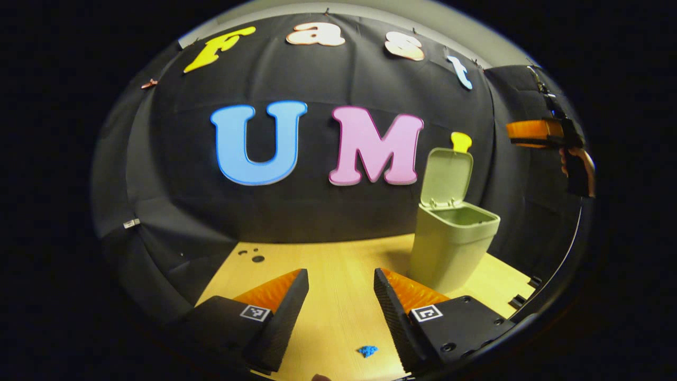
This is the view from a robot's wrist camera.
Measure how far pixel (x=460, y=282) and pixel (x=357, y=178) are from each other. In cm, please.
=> approximately 52.5cm
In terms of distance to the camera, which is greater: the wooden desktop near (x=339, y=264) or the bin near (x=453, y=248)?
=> the wooden desktop
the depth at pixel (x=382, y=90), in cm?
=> approximately 47.2cm
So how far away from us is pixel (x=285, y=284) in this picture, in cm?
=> approximately 10.4cm
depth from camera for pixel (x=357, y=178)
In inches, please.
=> approximately 22.3in
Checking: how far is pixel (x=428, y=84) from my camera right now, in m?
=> approximately 0.489m
